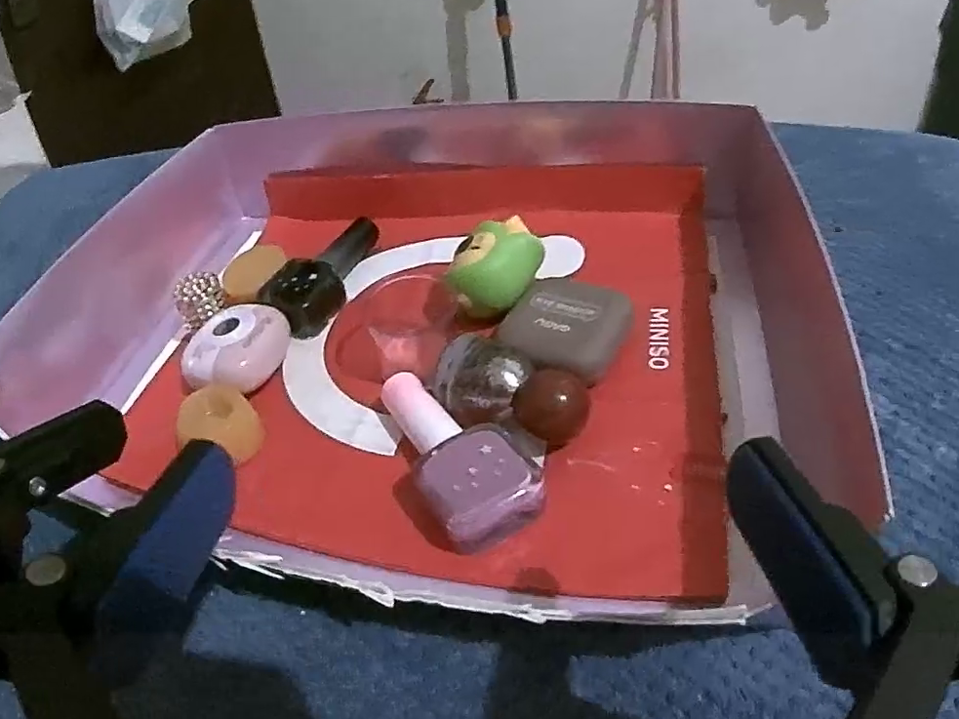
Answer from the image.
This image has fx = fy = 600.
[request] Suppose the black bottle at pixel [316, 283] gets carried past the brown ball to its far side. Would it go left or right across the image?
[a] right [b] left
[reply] a
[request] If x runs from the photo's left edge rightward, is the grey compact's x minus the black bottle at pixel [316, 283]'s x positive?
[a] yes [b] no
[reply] a
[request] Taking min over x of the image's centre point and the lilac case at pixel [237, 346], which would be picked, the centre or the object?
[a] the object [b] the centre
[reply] a
